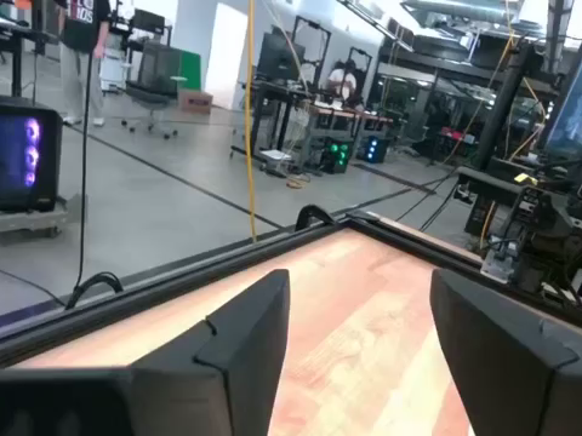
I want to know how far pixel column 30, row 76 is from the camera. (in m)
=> About 2.55 m
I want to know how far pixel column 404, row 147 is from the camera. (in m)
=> About 5.18 m
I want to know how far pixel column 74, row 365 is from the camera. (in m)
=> About 0.34 m
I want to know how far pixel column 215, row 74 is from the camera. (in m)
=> About 5.45 m
